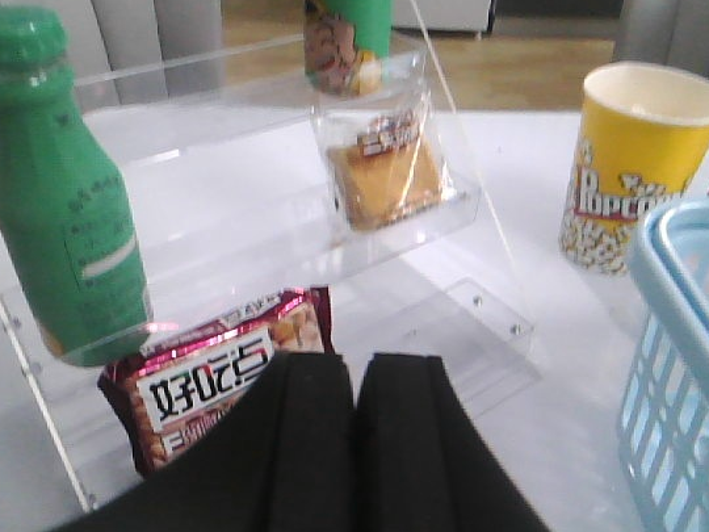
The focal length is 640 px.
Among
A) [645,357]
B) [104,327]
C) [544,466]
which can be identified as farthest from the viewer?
[544,466]

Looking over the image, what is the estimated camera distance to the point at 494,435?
484 millimetres

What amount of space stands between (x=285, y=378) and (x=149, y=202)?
25.85 inches

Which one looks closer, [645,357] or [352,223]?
[645,357]

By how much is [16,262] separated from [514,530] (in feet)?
1.103

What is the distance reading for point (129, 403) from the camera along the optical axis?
0.357 meters

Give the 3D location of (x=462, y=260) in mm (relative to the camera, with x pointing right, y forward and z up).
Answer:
(109, 648, 5)

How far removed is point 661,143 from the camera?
519mm

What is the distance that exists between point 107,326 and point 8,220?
0.082 metres

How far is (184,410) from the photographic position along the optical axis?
371mm

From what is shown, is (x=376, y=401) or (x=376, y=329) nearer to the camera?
(x=376, y=401)

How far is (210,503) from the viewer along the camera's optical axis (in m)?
0.073

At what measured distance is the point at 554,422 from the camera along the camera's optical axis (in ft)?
1.621

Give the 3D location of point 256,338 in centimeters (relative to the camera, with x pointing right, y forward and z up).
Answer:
(-5.9, 38.7, -4.3)

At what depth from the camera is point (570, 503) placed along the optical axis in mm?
441

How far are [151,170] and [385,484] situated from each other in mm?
751

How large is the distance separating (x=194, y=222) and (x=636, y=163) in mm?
435

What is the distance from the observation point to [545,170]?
2.575 ft

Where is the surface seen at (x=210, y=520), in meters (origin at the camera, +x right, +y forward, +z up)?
(-0.015, 0.070, -0.027)

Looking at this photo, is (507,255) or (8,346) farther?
(507,255)

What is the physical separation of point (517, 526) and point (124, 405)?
1.053 ft

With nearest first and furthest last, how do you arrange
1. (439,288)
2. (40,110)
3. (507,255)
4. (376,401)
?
1. (376,401)
2. (40,110)
3. (439,288)
4. (507,255)

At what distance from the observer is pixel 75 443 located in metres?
0.471
